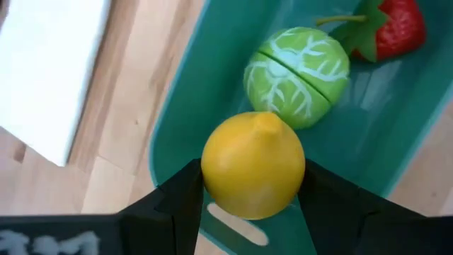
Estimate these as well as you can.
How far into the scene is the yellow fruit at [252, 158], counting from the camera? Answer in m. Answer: The camera is 0.081 m from the yellow fruit at [252, 158].
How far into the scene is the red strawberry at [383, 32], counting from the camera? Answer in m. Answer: The camera is 0.106 m from the red strawberry at [383, 32].
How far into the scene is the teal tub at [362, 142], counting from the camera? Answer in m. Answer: The camera is 0.132 m from the teal tub at [362, 142].
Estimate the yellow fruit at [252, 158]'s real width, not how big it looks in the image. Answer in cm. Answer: Maybe 4.0 cm.
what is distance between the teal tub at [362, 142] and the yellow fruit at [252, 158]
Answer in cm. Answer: They're about 8.6 cm apart.
